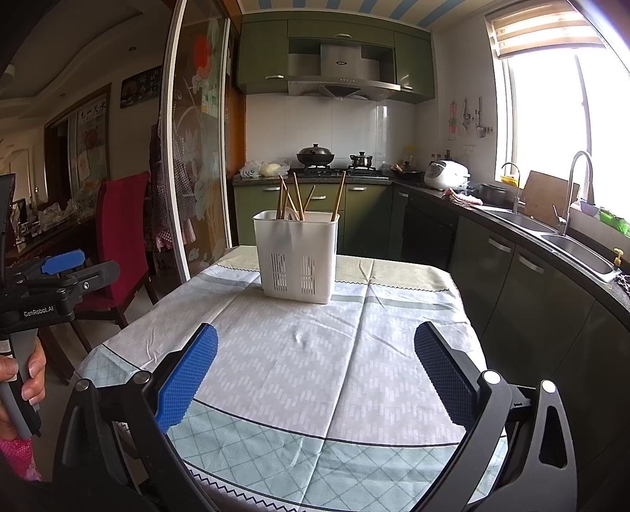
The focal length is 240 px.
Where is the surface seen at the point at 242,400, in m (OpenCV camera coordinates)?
(-0.085, 0.170, 0.250)

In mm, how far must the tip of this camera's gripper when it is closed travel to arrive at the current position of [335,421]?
176

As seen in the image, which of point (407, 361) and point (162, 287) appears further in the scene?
point (162, 287)

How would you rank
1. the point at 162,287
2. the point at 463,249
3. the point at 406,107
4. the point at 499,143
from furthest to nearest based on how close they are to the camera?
the point at 406,107 > the point at 162,287 > the point at 499,143 > the point at 463,249

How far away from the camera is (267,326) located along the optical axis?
0.384m

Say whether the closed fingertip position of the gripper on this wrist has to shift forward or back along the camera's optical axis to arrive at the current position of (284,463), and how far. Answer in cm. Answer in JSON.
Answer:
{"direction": "forward", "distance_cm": 4.9}

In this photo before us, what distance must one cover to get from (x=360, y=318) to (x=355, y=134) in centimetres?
218.0

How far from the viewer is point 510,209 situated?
1.071 metres

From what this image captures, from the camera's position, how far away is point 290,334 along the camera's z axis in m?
0.367

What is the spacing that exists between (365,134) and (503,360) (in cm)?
218.1

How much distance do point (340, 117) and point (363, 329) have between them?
2.225 meters

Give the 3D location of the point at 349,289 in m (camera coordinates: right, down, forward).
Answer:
(0.074, 0.059, 0.488)

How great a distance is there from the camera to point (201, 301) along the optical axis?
443 millimetres

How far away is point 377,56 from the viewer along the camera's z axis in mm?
1672

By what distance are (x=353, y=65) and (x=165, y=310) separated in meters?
2.198

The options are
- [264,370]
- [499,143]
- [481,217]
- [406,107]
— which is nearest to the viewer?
[264,370]

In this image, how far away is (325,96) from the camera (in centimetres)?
193.2

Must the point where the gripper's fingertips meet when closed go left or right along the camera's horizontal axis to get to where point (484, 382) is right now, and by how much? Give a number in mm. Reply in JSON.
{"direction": "right", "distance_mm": 57}

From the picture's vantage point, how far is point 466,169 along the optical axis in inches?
53.98

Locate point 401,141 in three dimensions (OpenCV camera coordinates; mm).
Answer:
(903, -1209, 2153)

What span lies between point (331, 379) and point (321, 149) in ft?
6.167

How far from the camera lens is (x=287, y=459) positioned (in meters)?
0.183

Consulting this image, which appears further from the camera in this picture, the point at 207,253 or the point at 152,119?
the point at 152,119

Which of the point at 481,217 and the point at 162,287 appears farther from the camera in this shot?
the point at 162,287

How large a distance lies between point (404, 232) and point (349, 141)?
1.105m

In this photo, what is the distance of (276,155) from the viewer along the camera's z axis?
2.146 metres

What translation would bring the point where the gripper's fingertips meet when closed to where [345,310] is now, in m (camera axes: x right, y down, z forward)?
(0.056, 0.052, 0.294)
